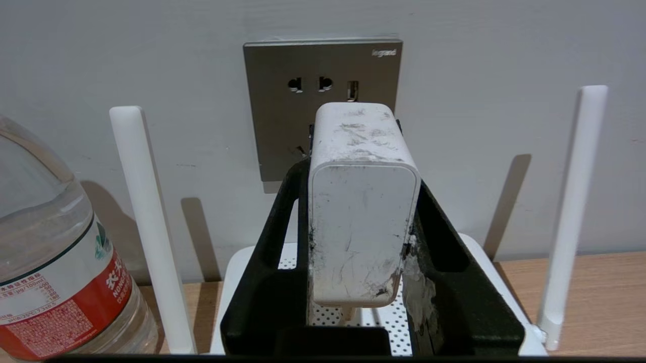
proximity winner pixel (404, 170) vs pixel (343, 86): pixel (404, 170)
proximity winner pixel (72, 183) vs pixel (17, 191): pixel (17, 191)
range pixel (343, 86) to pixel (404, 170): 13.8 centimeters
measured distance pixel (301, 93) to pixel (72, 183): 12.6 centimeters
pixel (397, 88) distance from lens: 19.8 centimeters
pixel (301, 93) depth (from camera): 19.3 centimeters
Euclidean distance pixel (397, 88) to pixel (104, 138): 18.6 centimeters
